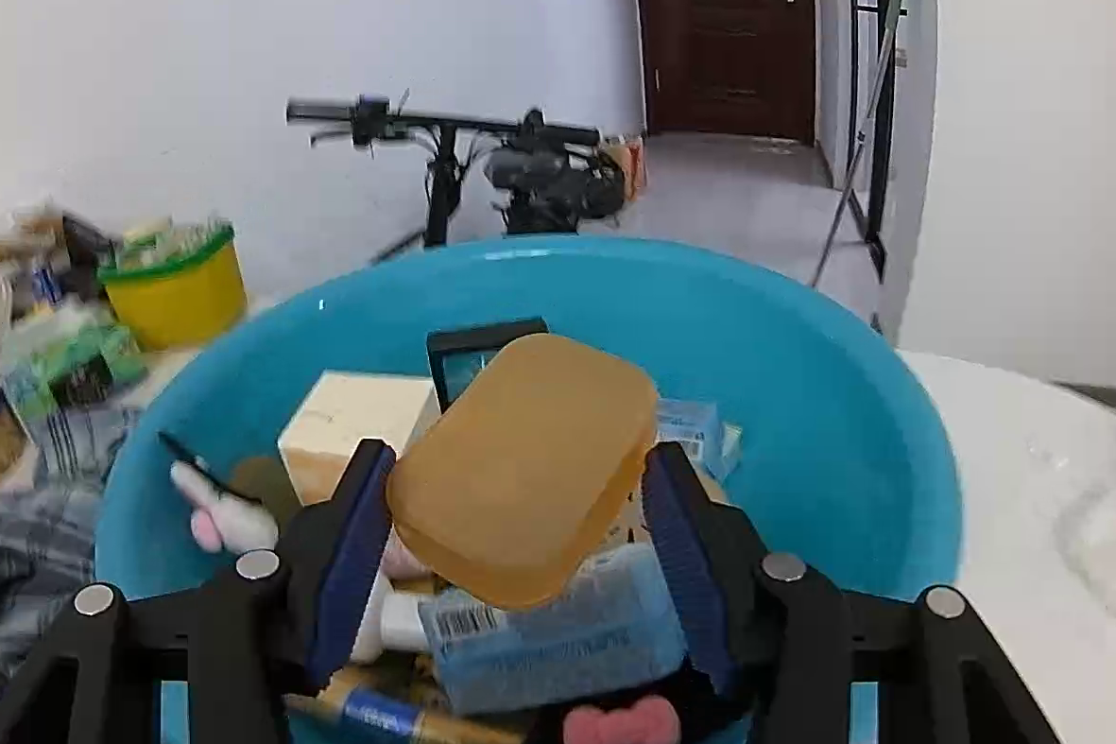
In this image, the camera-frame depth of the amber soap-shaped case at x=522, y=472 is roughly 109 mm.
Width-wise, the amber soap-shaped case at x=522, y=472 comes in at 43 mm.
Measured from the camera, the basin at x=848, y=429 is 215 mm away.
